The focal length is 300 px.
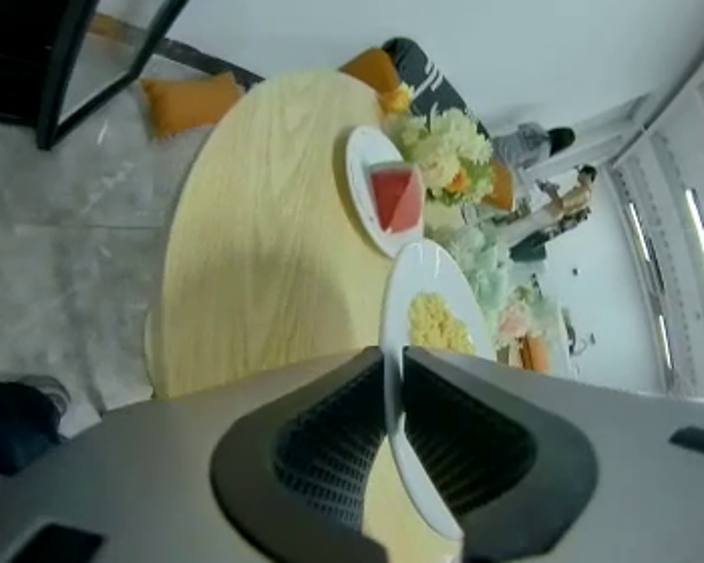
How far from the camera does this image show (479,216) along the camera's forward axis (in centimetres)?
207.4

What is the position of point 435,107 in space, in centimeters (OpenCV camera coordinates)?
(42.5, -89.1, 135.5)

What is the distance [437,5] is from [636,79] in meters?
2.202

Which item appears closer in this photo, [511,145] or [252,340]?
[252,340]

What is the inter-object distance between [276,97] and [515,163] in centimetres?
232.5

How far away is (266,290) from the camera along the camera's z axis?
0.171 meters

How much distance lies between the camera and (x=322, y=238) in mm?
218

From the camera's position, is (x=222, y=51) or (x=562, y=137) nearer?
(x=222, y=51)

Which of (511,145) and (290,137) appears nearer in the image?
(290,137)

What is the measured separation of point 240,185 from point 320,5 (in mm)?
965

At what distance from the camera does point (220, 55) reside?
83.6 cm

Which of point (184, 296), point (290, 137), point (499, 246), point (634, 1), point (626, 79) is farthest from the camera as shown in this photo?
point (626, 79)

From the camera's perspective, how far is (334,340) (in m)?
0.209

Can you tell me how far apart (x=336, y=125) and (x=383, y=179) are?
0.230 ft

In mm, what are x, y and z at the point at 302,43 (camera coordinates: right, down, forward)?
(-202, -826, 866)

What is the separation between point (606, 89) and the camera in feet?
5.216

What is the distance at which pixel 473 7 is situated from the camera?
2.536ft

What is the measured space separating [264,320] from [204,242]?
0.169 ft

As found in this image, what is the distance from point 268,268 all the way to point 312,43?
3.590 feet

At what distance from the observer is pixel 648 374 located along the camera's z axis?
4.356m

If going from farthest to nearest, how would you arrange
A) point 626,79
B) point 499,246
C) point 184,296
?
point 626,79 > point 499,246 > point 184,296

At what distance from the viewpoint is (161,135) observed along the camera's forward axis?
0.766 metres

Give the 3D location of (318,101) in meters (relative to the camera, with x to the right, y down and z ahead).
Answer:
(-0.034, -0.160, 0.243)
